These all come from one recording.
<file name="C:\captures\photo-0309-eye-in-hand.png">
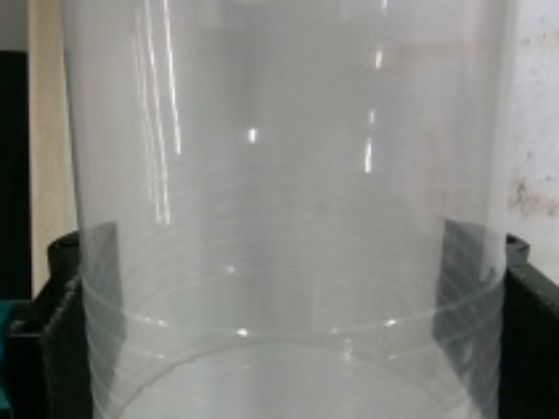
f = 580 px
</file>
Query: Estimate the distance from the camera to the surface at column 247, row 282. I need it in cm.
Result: around 6.1 cm
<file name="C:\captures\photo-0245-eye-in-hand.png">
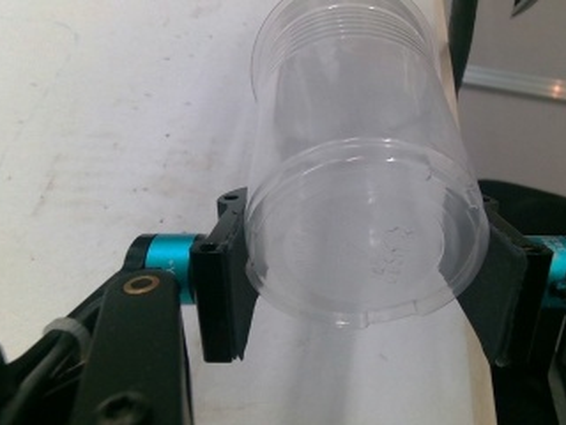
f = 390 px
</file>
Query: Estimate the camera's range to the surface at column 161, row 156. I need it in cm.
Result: around 26.9 cm
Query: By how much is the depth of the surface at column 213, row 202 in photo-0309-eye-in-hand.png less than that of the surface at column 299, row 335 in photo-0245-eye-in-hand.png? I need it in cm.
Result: 14.3 cm
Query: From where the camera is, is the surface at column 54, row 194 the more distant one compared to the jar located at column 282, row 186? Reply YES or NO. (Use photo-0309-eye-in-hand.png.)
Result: YES
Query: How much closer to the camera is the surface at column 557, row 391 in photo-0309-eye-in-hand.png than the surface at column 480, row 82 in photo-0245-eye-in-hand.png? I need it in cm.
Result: 111.4 cm
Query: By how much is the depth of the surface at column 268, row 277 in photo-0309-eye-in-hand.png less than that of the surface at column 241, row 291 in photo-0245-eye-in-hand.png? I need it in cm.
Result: 3.0 cm
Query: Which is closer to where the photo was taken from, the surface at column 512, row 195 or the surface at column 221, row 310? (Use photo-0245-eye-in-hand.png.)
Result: the surface at column 221, row 310
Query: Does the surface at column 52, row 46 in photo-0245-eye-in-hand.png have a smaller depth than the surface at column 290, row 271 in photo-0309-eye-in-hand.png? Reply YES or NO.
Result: NO
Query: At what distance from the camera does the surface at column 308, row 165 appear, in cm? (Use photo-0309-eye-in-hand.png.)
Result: around 6.1 cm
